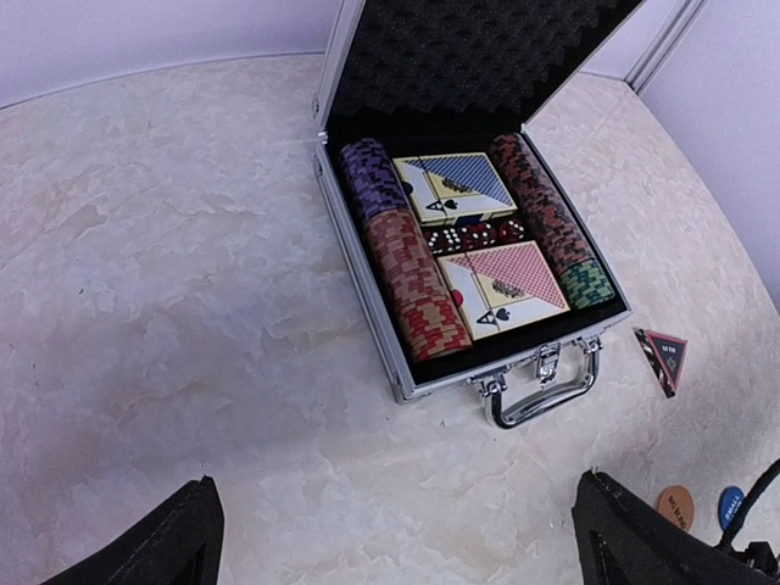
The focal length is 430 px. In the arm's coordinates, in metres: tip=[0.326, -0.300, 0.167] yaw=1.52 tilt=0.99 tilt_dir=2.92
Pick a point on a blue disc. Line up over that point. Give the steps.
Blue disc: pixel (733, 496)
Where the gripper would land: (327, 510)
Gap right in the picture ≈ 0.370 m
Gap up in the picture ≈ -0.035 m (measured in the arm's xy plane; from this camera angle, the point appears above the landing spot)
Picture right, in the arm's axes = (cos(yaw), sin(yaw)) = (cos(1.52), sin(1.52)) = (0.051, 0.999)
Picture up, in the arm's axes = (-sin(yaw), cos(yaw)) = (-0.999, 0.051)
Move = gap right × picture right + gap up × picture up = 0.370 × (0.051, 0.999) + (-0.035) × (-0.999, 0.051) = (0.054, 0.368) m
Target = tip + move = (0.326, -0.300) + (0.054, 0.368) = (0.380, 0.068) m
Distance to move = √(0.054² + 0.368²) = 0.372 m
Lined up before the move (within 0.02 m)? 0.372 ≥ 0.02, so no
